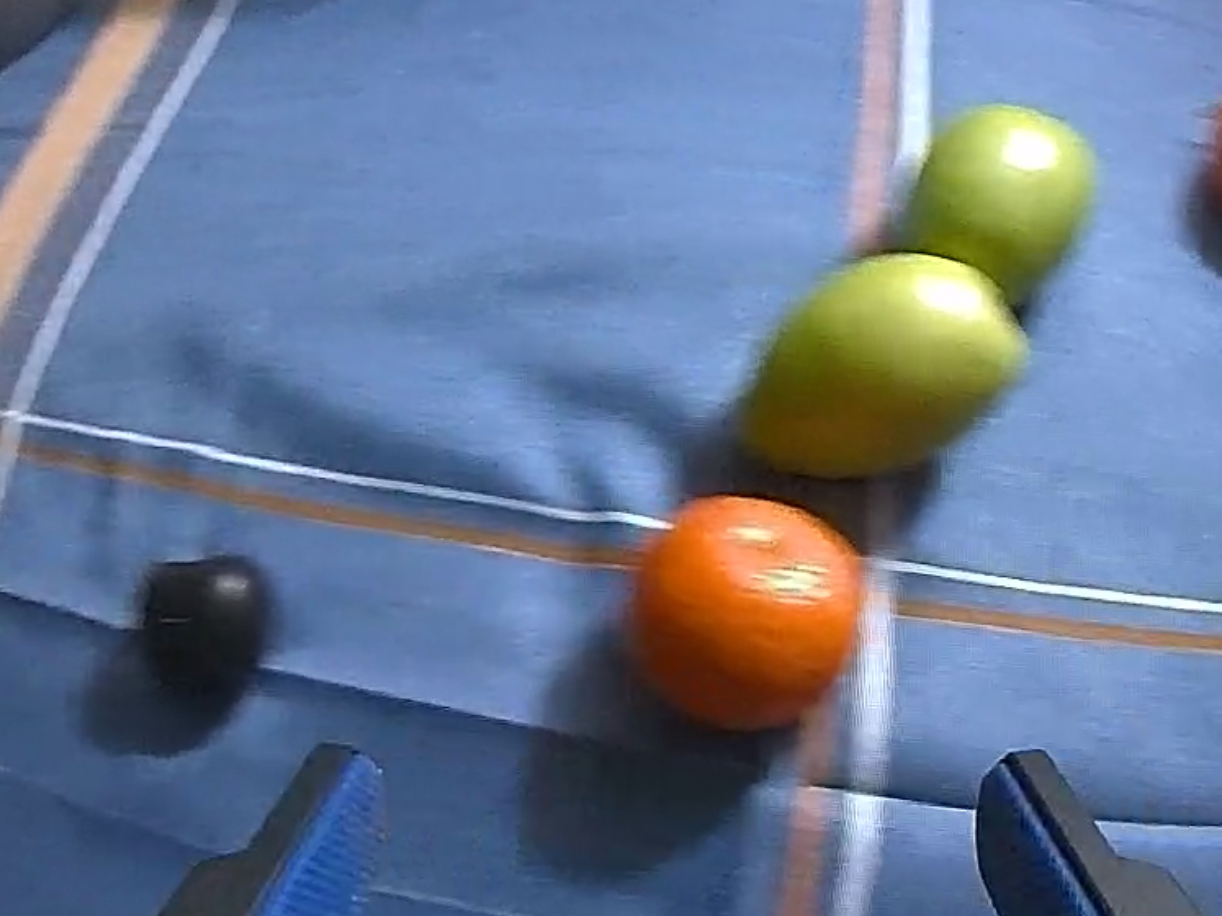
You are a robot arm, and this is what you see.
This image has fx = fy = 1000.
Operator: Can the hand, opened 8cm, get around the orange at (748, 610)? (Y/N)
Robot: Y
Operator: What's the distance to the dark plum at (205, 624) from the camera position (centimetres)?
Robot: roughly 16.4cm
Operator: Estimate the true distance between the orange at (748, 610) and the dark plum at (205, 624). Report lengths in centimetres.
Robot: roughly 9.6cm
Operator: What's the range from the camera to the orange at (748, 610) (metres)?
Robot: roughly 0.152m
